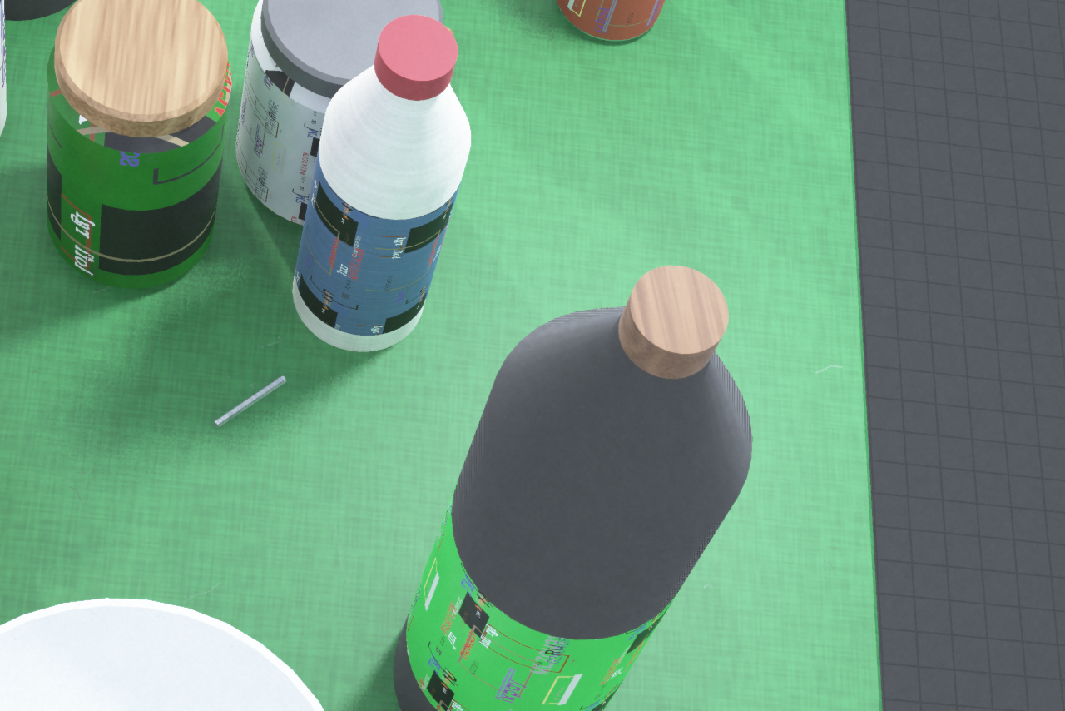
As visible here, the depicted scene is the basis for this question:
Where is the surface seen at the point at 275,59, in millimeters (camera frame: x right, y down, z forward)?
(-106, -122, 947)

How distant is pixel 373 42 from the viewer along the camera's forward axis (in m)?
0.947

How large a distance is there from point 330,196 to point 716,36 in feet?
0.938

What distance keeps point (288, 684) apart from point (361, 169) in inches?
7.87

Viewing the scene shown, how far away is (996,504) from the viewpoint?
209.8cm

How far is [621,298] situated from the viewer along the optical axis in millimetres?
1047

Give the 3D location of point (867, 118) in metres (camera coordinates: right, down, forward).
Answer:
(0.332, -0.234, 2.280)

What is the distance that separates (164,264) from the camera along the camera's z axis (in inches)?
38.78

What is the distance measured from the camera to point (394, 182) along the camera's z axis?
893 mm

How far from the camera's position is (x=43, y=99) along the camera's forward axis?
40.94 inches

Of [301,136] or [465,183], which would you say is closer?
[301,136]

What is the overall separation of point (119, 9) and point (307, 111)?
0.294 ft

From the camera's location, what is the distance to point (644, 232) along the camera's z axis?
3.498ft

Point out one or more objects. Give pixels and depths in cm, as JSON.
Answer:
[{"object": "jar", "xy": [136, 137], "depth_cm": 90.1}, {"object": "bottle", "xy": [579, 505], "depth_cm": 72.1}]

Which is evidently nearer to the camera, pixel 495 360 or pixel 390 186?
pixel 390 186

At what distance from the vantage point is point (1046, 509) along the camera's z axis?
2.106m

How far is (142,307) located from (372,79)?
18.3 centimetres
